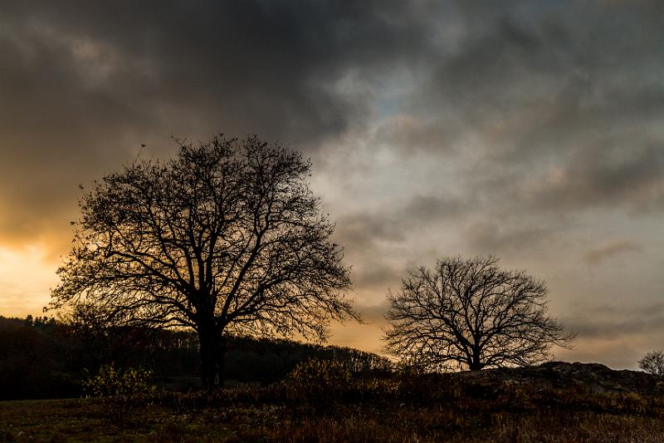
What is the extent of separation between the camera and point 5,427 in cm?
1222

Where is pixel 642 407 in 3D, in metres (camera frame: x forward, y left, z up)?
(16.61, -11.61, -6.97)

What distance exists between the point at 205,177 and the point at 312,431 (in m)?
15.1

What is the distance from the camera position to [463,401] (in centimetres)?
1502

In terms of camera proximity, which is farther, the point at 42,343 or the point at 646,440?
the point at 42,343

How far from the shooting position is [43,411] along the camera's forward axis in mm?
16719

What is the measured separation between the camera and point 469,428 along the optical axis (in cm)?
1166

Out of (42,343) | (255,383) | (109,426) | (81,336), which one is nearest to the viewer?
(109,426)

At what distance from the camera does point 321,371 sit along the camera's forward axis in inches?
687

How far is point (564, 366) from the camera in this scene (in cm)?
2481

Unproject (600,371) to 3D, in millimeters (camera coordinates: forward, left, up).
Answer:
(24781, -15010, -8352)

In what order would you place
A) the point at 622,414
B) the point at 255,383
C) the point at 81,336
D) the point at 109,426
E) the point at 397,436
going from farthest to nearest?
the point at 255,383 > the point at 81,336 > the point at 622,414 > the point at 109,426 > the point at 397,436

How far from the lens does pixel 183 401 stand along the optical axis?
16.2 metres

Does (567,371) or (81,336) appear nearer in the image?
(81,336)

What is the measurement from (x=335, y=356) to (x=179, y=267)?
346 inches

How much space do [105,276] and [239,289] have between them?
5951 millimetres

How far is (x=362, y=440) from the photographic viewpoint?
29.0 ft

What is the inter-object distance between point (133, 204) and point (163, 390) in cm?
895

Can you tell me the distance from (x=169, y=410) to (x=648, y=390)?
76.2 feet

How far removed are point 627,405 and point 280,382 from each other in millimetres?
13709

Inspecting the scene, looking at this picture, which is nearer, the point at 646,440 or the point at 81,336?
the point at 646,440

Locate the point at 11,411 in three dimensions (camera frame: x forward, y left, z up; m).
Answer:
(17.42, 12.61, -7.44)

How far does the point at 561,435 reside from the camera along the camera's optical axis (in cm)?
998
